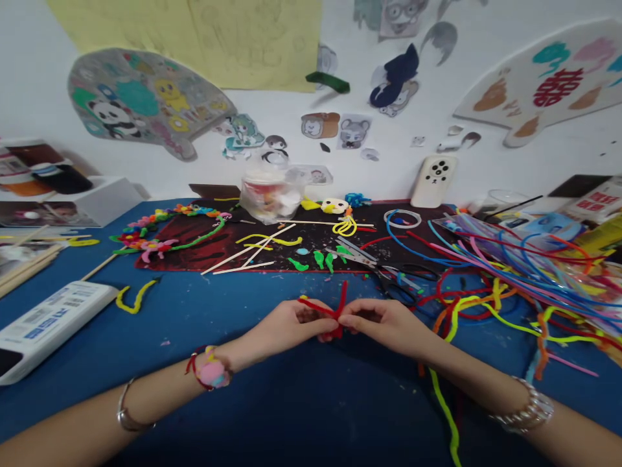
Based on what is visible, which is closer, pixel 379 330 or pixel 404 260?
pixel 379 330

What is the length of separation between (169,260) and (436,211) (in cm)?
64.5

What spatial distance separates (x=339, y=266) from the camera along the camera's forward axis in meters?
0.382

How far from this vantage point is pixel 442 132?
46.9 cm

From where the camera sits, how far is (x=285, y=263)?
382 mm

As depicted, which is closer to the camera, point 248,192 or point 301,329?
point 301,329

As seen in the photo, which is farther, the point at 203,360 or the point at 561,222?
the point at 561,222

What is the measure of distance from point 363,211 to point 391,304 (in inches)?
14.74

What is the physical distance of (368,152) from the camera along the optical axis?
50.5cm

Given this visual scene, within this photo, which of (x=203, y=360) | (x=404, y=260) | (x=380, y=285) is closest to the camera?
(x=203, y=360)

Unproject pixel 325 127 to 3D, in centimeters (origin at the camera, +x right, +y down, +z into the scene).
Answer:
(3.2, -30.6, 45.7)

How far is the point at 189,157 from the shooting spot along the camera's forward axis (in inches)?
20.12

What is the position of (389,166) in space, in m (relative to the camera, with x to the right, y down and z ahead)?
(0.202, -0.229, 0.538)

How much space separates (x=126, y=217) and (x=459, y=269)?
0.783 meters

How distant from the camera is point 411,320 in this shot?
0.727 ft

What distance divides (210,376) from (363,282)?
26.1 cm

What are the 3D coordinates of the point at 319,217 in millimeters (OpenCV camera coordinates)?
(22, -53, 518)

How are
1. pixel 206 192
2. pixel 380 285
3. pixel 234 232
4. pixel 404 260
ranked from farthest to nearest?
pixel 206 192
pixel 234 232
pixel 404 260
pixel 380 285

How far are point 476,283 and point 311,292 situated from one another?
0.979ft

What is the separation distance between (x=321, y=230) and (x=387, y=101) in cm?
36.5

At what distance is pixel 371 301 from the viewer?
0.250 metres

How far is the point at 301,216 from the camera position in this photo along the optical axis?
51.7 cm

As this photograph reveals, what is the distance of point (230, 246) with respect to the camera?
1.347ft
